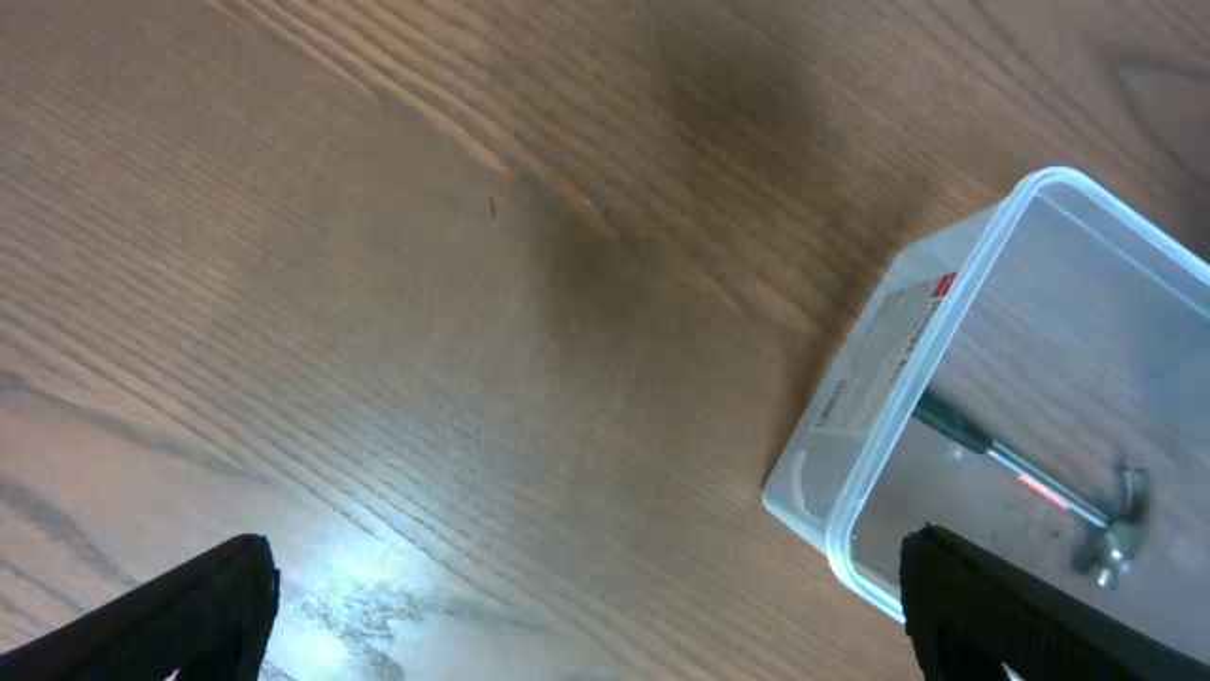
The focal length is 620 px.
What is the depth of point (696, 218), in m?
0.320
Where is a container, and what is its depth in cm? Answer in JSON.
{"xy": [1035, 313], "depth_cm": 34.5}
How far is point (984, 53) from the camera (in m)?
0.352
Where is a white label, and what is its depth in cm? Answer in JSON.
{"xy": [904, 313], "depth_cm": 27.2}
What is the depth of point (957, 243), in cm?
26.3
